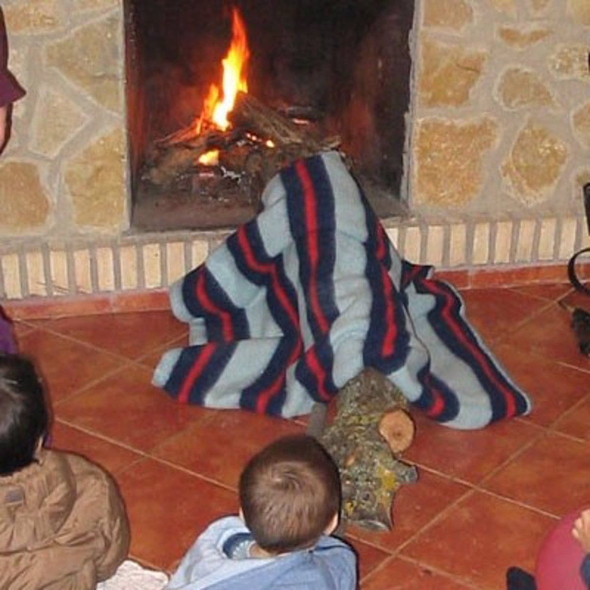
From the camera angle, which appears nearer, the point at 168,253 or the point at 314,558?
the point at 314,558

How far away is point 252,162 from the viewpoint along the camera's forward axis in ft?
15.3

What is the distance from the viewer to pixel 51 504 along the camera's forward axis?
270 cm

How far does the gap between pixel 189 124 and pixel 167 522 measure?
70.3 inches

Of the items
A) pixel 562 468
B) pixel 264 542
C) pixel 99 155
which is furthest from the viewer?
pixel 99 155

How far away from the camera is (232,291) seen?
4.22 m

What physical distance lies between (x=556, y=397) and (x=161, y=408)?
2.61ft

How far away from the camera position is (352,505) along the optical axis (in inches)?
131

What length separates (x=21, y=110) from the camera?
418cm

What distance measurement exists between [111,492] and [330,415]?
3.35 ft

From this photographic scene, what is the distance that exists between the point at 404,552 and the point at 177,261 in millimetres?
1408

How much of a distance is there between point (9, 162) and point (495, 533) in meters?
1.49

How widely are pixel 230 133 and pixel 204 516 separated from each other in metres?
1.65

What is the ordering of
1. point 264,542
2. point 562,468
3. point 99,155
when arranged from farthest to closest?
point 99,155
point 562,468
point 264,542

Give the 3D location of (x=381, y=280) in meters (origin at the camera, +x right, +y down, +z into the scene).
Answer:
(0.17, -0.03, 3.91)

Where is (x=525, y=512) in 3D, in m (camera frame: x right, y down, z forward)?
(0.40, 0.37, 3.40)

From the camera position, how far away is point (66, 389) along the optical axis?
3.95m

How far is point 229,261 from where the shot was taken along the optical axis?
4.19 m

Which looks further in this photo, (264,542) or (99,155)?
(99,155)

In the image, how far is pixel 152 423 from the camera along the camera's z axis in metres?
3.78

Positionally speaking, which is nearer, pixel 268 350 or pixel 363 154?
pixel 268 350

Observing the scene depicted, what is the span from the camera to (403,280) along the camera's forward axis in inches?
171

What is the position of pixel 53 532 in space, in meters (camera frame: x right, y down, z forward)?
(-0.34, 0.33, 2.74)
